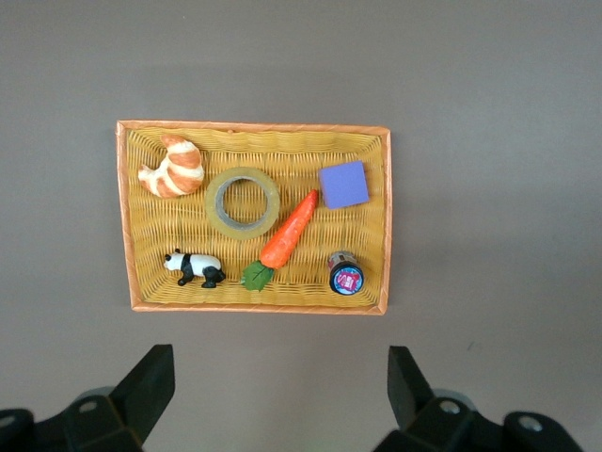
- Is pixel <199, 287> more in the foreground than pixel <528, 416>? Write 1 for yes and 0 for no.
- 0
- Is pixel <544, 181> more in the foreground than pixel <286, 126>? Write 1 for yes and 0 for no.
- 0
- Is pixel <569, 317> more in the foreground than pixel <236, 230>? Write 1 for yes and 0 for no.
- 0
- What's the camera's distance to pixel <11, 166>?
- about 579 millimeters
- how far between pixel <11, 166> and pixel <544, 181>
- about 872 millimeters
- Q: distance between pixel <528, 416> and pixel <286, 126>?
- about 479 millimeters
